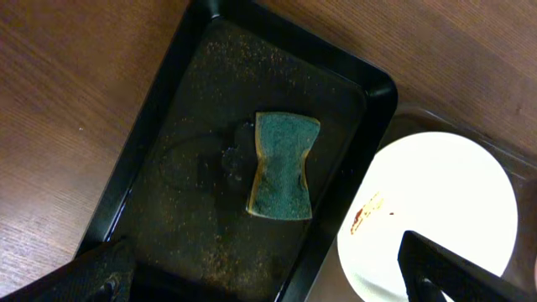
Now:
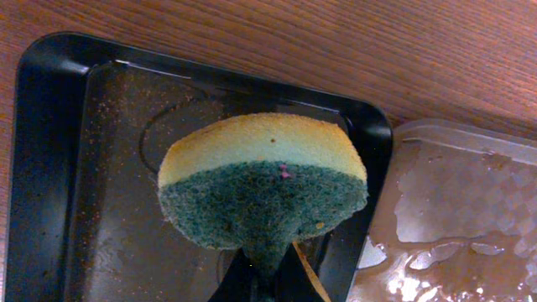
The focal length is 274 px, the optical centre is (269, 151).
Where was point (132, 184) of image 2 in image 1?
[214, 102]
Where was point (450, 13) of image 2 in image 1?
[441, 46]
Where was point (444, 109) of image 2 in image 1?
[430, 106]
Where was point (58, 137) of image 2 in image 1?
[183, 53]
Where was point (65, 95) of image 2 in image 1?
[196, 28]
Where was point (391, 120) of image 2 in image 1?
hidden
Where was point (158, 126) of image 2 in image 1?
[242, 67]
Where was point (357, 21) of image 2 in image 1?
[384, 35]
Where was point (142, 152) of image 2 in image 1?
[227, 82]
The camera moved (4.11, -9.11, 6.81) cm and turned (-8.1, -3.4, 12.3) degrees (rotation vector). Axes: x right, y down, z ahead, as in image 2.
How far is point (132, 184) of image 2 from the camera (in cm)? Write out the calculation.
Same point in image 1: (214, 102)
Lens distortion: small
Corrected for the turn = (214, 102) rotated by (8.1, 3.4, -12.3) degrees = (216, 73)
Disparity in y = 73 - 184 = -111 px
Pixels from centre = 73 - 151 = -78 px
Depth = (focal length * move down - pixels from centre * move ahead) / disparity = (274 * (-9.11) - (-78) * 6.81) / (-111) = (-2496.14 - (-531.18)) / (-111) = -1964.96 / (-111) = 17.7 cm
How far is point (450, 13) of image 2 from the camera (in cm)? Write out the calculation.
Same point in image 1: (441, 46)
Lens distortion: small
Corrected for the turn = (441, 46) rotated by (8.1, 3.4, -12.3) degrees = (445, -48)
Disparity in y = -48 - 13 = -61 px
Pixels from centre = -48 - 151 = -199 px
Depth = (focal length * move down - pixels from centre * move ahead) / disparity = (274 * (-9.11) - (-199) * 6.81) / (-61) = (-2496.14 - (-1355.19)) / (-61) = -1140.95 / (-61) = 18.7 cm
